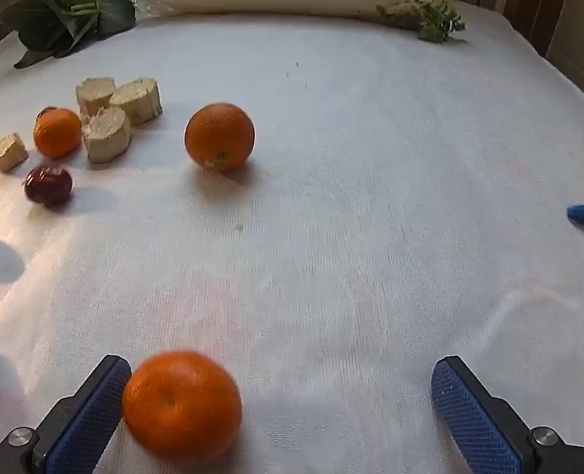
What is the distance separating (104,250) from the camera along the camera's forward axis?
139mm

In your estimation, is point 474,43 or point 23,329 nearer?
point 23,329

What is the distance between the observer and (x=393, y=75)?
23.9cm

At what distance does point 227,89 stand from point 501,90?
22.2 centimetres

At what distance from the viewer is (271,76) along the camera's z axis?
0.230 metres

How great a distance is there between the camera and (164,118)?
0.653ft

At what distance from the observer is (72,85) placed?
0.791 ft

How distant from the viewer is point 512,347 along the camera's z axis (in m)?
0.116

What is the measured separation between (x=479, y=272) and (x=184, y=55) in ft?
0.868

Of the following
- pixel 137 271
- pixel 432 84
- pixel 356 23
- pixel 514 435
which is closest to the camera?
pixel 514 435

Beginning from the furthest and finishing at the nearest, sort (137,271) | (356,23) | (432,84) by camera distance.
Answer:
(356,23) > (432,84) > (137,271)

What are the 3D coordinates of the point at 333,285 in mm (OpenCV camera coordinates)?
(16, 18, 132)

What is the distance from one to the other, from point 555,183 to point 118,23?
0.430 meters

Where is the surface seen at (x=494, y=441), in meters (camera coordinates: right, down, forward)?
(0.049, 0.047, 0.064)

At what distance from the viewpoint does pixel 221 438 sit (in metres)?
0.081

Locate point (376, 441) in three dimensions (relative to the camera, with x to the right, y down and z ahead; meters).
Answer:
(0.027, 0.064, 0.097)

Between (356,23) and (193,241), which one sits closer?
(193,241)

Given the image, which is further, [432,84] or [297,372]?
[432,84]

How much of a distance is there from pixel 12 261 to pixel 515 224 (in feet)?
0.817

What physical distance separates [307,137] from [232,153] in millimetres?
50

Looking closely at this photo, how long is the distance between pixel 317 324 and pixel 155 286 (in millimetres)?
64

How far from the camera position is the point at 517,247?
0.476ft

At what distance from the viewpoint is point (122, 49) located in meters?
0.280
